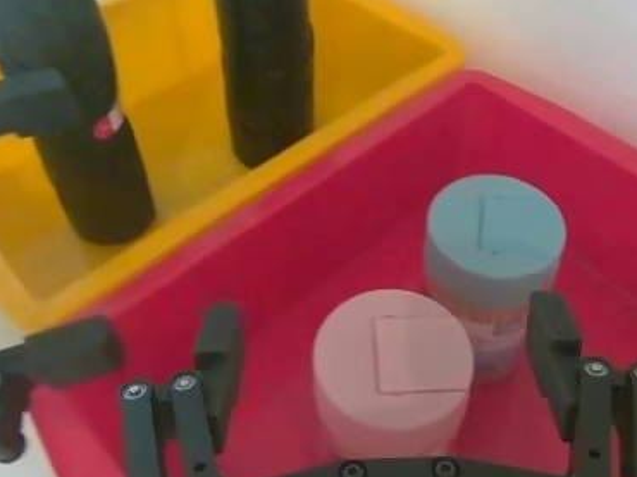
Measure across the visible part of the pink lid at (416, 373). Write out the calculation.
Actual span ≈ 4.8 cm
Edge pixels: (314, 373), (472, 373)
Span in the image = 472 − 314 = 158 px
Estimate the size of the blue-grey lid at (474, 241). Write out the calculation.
Actual span ≈ 4.7 cm
Edge pixels: (426, 241), (563, 241)
Span in the image = 563 − 426 = 137 px
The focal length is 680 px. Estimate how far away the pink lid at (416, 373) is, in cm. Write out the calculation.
Distance = focal length × actual span / span in the image = 680 × 4.8 / 158 = 20.7 cm
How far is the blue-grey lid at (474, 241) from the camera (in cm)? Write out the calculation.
Distance = focal length × actual span / span in the image = 680 × 4.7 / 137 = 23.3 cm
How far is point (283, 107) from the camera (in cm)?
34.0
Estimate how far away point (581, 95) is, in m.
0.34
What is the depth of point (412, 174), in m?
0.33
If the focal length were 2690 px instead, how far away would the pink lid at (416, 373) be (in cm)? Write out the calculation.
Distance = focal length × actual span / span in the image = 2690 × 4.8 / 158 = 81.7 cm
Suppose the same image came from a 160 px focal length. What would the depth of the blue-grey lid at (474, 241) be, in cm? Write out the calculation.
Distance = focal length × actual span / span in the image = 160 × 4.7 / 137 = 5.5 cm
